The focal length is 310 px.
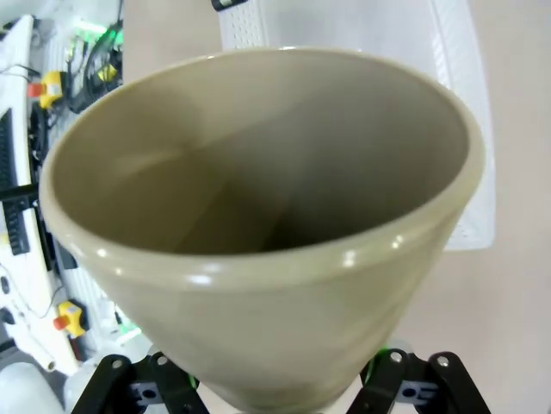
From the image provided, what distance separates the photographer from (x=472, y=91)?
0.255 m

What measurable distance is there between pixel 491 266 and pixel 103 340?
73.3cm

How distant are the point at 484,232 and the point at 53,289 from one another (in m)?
0.987

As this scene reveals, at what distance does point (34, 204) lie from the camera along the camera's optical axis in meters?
0.656

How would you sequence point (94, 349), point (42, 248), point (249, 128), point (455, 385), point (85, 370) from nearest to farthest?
point (455, 385) < point (249, 128) < point (85, 370) < point (42, 248) < point (94, 349)

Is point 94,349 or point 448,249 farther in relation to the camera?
point 94,349

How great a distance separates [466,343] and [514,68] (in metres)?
0.311

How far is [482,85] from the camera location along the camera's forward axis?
250 mm

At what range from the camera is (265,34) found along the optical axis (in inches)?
12.37

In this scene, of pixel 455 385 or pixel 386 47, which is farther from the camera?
pixel 386 47

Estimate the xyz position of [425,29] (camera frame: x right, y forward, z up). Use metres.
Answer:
(0.154, 0.258, 0.198)

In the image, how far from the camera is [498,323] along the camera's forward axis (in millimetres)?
282

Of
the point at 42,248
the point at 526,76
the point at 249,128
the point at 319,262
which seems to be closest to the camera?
the point at 319,262

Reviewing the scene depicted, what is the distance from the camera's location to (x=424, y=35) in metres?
0.260

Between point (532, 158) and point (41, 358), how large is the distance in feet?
4.512

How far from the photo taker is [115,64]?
0.532 meters

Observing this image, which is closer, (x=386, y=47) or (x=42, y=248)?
(x=386, y=47)

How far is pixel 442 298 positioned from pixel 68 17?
0.793 metres

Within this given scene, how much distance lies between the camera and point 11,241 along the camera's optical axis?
0.701 metres

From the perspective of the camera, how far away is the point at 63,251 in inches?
27.64

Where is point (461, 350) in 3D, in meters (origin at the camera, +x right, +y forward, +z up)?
(0.216, 0.302, -0.153)

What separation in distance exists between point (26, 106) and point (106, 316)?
2.053ft

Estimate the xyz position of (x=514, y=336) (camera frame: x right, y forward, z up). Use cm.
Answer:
(28.0, 27.7, -13.8)
